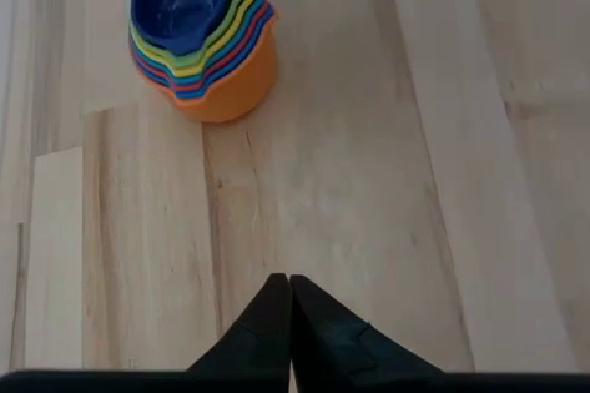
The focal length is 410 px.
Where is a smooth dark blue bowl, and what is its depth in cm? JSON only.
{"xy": [174, 23], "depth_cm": 22.1}
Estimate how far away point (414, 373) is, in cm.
5.9
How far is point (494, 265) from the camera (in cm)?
21.7
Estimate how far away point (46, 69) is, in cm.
31.9
